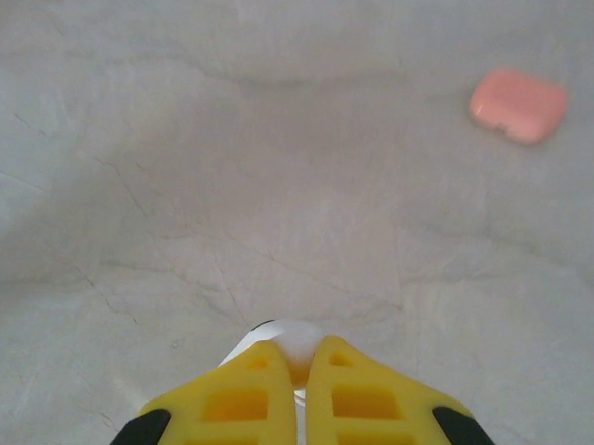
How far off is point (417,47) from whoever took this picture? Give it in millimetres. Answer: It's 329 mm away.
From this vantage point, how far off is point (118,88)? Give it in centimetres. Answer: It's about 37.2 cm away.
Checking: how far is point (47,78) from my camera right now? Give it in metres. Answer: I'd estimate 0.392 m.
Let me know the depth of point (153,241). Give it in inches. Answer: 12.5 in from the camera.
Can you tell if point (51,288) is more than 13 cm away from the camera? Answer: Yep.
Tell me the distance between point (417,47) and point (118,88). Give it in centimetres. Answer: The distance is about 27.4 cm.
